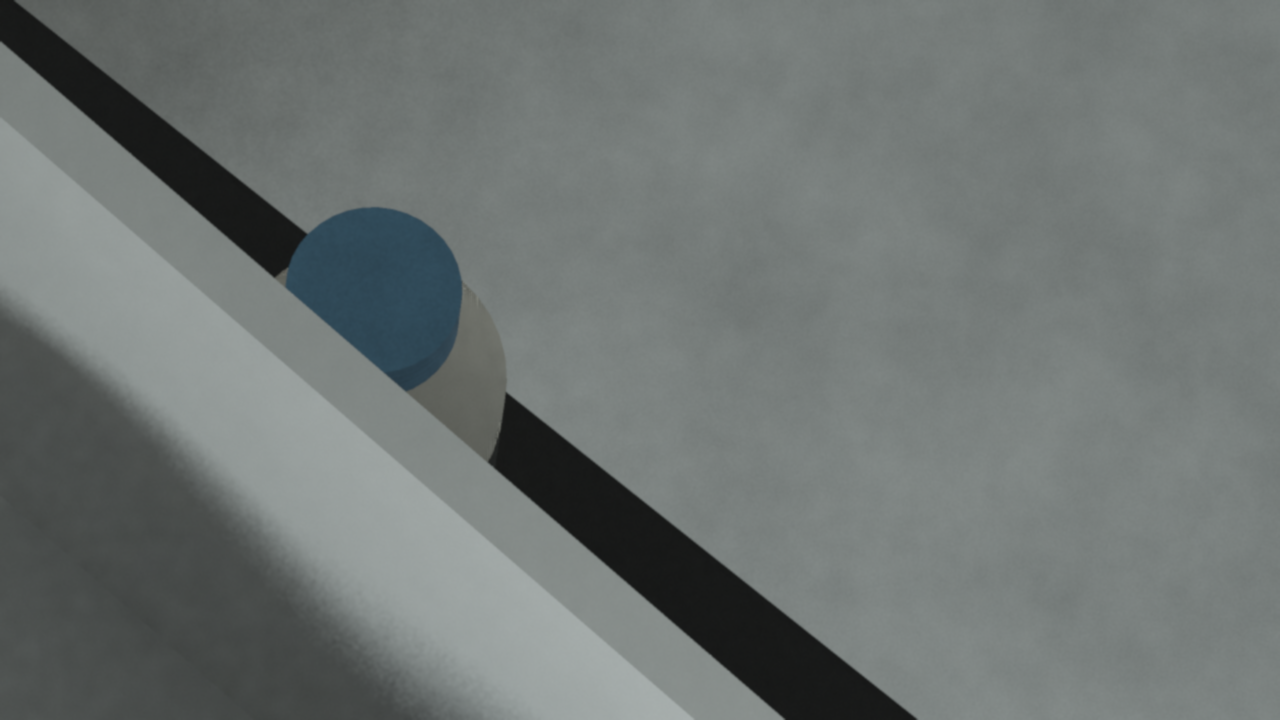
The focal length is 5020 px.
Taking point [12, 499] as the reference, how far behind it is point [1085, 176] in depth?
1) 2.8 feet
2) 5.4 feet
=> 1
What is the depth value of point [1020, 698]?
1) 32.9 feet
2) 5.8 feet
3) 18.5 feet
4) 10.3 feet
=> 2
Point [317, 215] farther than point [366, 711] by?
1) 1.0 feet
2) 3.0 feet
3) 1.7 feet
=> 2
the camera and point [539, 571] more than 1.2 feet apart?
1) Yes
2) No
=> 1
Tell me the distance between point [1020, 698] and point [12, 499].
1) 2.7 feet
2) 1.9 feet
3) 3.9 feet
4) 5.6 feet
=> 1
Quick check: how far is point [1002, 485] from point [317, 215]?
1) 3.0 feet
2) 0.9 feet
3) 1.6 feet
4) 5.7 feet
=> 2
Depth to point [1002, 485], please.
1) 5.9 feet
2) 3.7 feet
=> 1
